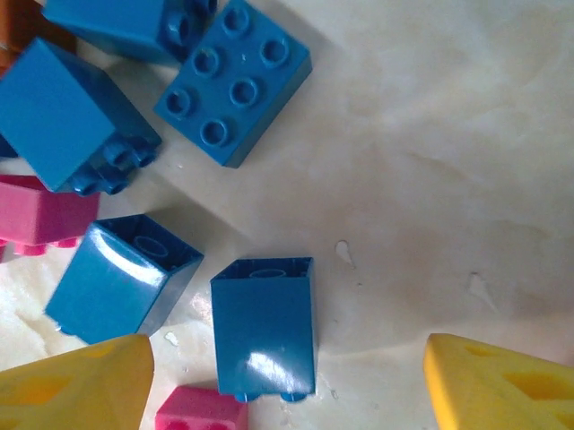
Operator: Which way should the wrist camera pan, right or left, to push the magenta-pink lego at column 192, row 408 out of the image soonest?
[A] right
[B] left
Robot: A
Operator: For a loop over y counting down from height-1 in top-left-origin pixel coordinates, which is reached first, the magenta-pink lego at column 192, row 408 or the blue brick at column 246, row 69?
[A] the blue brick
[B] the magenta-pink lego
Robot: B
